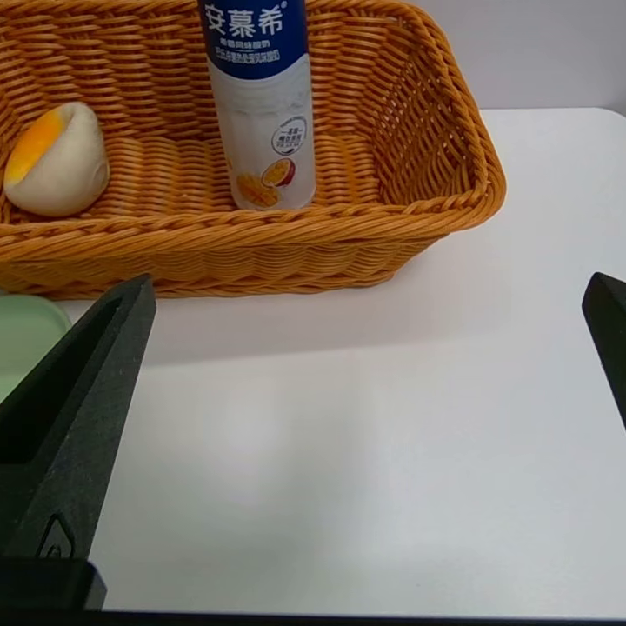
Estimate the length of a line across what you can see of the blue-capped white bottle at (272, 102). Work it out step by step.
Actual span ~ 4.8 cm
Opposite edges: (215, 106), (311, 100)
Apparent span = sqrt((311 - 215)**2 + (106 - 100)**2) = 96 px
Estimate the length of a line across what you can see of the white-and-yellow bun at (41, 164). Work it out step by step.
Actual span ~ 5.9 cm
Opposite edges: (4, 172), (105, 152)
Apparent span = sqrt((105 - 4)**2 + (172 - 152)**2) = 103 px
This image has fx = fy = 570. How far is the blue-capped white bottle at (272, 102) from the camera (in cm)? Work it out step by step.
Distance = focal length * actual span / apparent span = 570 * 4.8 / 96 = 28.5 cm
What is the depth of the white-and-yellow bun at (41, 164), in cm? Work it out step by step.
Distance = focal length * actual span / apparent span = 570 * 5.9 / 103 = 32.7 cm
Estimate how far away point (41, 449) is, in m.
0.079
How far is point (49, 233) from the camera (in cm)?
23.6
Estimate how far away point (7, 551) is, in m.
0.065
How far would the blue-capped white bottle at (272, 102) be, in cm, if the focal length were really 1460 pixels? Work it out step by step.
Distance = focal length * actual span / apparent span = 1460 * 4.8 / 96 = 73.0 cm
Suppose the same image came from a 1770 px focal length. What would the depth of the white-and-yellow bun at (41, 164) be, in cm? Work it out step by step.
Distance = focal length * actual span / apparent span = 1770 * 5.9 / 103 = 101.4 cm
